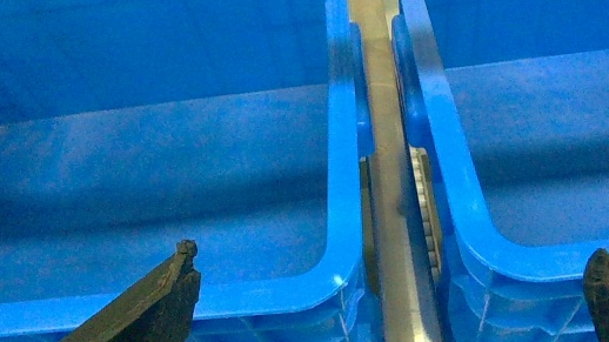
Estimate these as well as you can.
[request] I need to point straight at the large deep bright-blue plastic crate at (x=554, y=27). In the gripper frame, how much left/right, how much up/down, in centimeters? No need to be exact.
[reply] 19 cm to the right / 5 cm down
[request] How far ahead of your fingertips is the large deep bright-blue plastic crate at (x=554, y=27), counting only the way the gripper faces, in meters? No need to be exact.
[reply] 0.40 m
